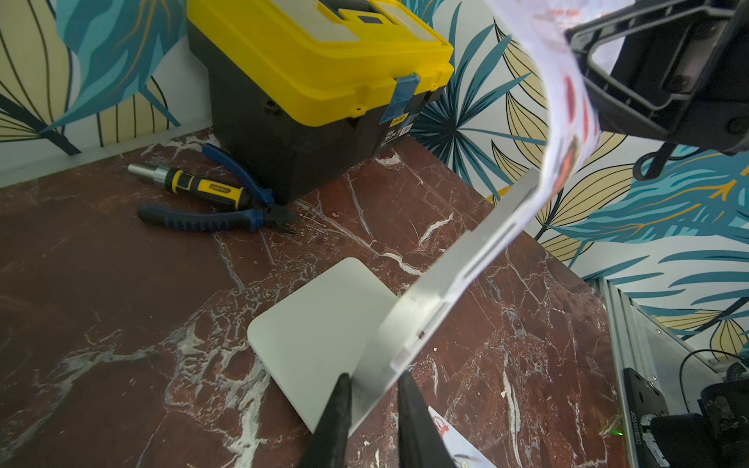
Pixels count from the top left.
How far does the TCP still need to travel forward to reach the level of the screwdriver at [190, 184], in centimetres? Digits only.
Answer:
21.0
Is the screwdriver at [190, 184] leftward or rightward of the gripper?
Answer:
left
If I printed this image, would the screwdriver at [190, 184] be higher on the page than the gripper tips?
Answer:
yes
